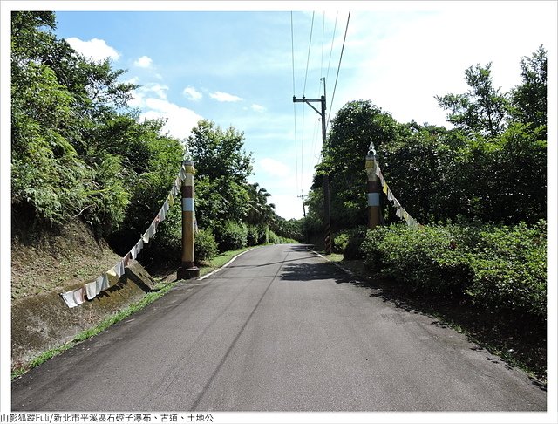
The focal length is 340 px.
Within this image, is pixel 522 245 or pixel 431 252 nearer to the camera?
pixel 522 245

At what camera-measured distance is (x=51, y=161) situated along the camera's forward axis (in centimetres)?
742

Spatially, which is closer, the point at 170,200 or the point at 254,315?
the point at 254,315

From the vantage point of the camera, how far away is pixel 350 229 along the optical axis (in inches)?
856

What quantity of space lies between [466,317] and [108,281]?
6.63 meters

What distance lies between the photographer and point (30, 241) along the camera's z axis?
6.41m

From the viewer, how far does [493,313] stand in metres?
5.15

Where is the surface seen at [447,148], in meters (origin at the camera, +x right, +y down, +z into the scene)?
(5.82, -2.18, 11.88)

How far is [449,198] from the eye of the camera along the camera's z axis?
11469 millimetres

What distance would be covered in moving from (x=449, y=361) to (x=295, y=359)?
5.79 feet

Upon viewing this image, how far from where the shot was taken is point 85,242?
8.23 metres

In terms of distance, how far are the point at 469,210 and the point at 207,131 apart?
19.0 m

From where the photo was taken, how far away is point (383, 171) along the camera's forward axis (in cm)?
1283

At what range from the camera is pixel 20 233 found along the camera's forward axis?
20.5ft

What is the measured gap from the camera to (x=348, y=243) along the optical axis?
47.8ft

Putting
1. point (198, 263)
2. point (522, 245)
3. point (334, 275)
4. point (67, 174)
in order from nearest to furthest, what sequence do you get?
point (522, 245)
point (67, 174)
point (334, 275)
point (198, 263)

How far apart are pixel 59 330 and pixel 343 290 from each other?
5613 millimetres

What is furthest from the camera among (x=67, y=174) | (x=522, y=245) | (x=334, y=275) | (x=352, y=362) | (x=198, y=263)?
(x=198, y=263)

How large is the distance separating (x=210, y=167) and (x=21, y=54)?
54.0ft

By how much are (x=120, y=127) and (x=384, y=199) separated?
11.2 m

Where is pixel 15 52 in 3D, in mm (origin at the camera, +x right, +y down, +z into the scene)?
(-5794, -3496, 7566)

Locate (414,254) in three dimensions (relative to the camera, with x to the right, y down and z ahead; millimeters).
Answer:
(2871, 895, 7293)

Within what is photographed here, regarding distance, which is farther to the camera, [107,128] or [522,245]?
[107,128]
